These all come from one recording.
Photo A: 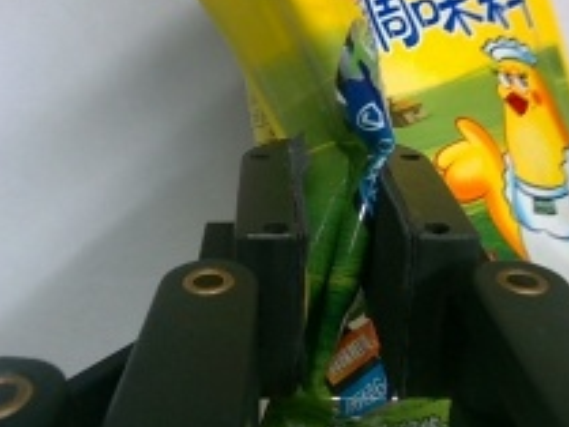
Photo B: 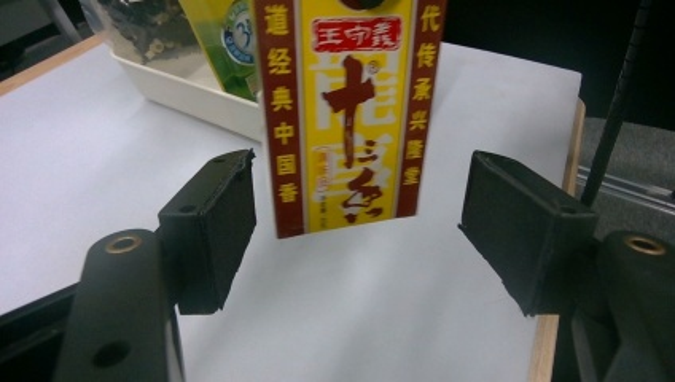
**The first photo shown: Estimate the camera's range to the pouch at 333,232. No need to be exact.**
4 inches

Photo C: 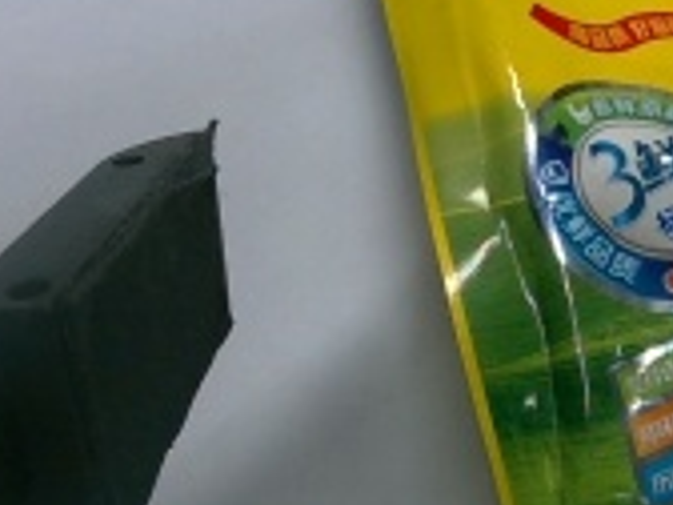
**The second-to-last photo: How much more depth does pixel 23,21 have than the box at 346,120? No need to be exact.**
49 inches

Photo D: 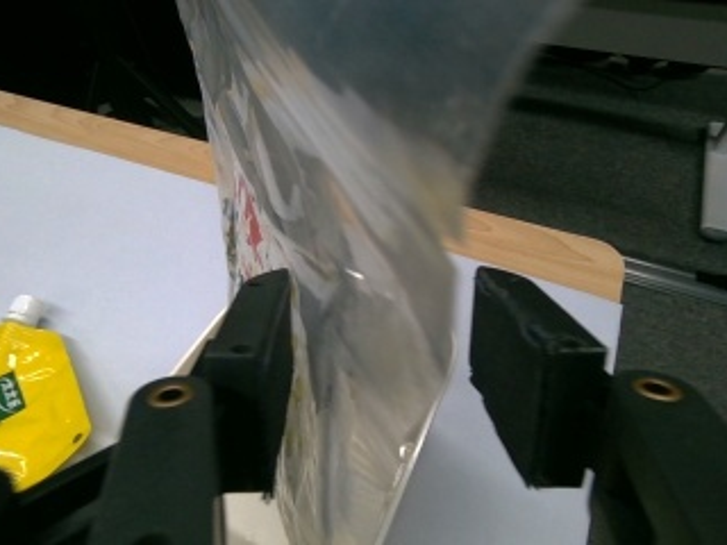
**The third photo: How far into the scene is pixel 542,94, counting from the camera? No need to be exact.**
5 inches

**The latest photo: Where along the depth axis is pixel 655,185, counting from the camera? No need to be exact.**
57 inches

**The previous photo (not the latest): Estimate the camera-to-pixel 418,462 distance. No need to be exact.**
5 inches

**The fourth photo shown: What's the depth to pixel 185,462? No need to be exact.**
2 inches

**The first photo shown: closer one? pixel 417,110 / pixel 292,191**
pixel 292,191

